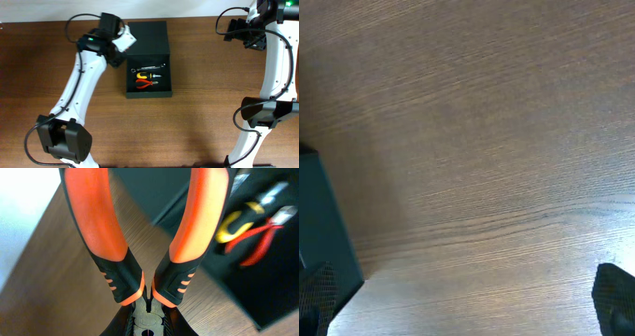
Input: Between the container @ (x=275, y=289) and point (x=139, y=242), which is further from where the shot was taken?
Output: Point (x=139, y=242).
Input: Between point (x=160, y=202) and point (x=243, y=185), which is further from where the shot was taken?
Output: Point (x=243, y=185).
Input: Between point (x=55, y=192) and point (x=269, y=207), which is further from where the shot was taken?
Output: Point (x=55, y=192).
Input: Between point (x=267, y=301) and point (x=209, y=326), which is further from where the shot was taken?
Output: Point (x=209, y=326).
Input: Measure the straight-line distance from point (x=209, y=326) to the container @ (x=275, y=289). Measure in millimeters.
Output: 124 mm.
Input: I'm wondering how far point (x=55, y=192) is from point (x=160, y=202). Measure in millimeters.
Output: 312 mm.
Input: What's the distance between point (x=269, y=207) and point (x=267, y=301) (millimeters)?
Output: 135 mm.
